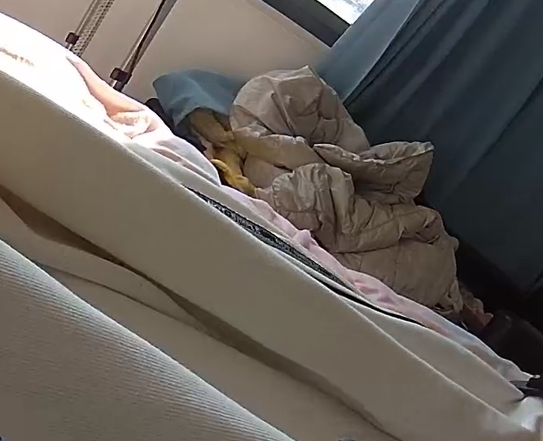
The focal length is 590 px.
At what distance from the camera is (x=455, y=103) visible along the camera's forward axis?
1774 millimetres

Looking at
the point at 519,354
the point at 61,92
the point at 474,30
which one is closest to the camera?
the point at 61,92

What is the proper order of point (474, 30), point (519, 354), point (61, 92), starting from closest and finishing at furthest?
point (61, 92)
point (519, 354)
point (474, 30)

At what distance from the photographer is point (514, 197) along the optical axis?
6.371ft

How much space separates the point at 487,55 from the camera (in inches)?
66.96

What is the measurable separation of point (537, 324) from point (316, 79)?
3.928ft

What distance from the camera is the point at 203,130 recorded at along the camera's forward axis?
55.95 inches

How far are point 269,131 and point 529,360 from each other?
81.1 cm

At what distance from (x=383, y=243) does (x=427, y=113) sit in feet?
2.059

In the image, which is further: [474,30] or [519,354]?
[474,30]

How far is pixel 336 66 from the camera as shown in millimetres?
1632

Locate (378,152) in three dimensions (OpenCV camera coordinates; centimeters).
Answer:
(27.1, -17.4, 146.6)

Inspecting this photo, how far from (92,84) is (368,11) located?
1.343m

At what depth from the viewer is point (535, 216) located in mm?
1989

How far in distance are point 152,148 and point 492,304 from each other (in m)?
1.868

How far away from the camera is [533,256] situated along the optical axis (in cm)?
206.3

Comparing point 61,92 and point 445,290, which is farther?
point 445,290

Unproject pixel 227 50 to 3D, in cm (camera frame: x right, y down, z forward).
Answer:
(-11.4, -49.0, 166.1)

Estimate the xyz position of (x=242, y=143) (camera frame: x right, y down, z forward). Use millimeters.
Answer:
(-64, -176, 1348)

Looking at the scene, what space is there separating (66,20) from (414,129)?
41.70 inches

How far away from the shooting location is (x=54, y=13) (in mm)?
1502

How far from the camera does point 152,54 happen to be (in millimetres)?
1604

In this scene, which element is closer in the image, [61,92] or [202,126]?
[61,92]
